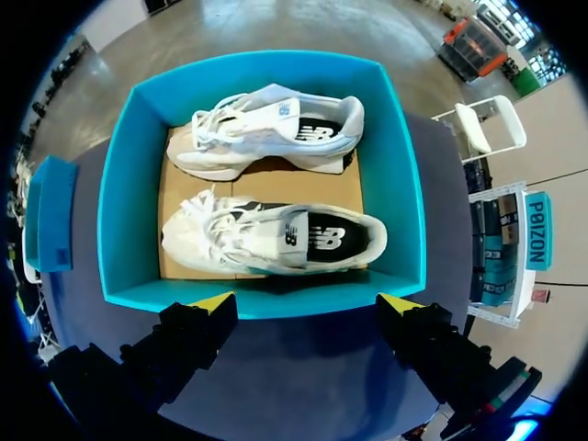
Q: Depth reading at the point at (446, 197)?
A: Roughly 343mm.
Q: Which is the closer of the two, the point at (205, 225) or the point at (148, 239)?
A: The point at (205, 225).
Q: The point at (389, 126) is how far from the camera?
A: Roughly 204mm.
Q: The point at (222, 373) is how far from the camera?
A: Roughly 258mm.
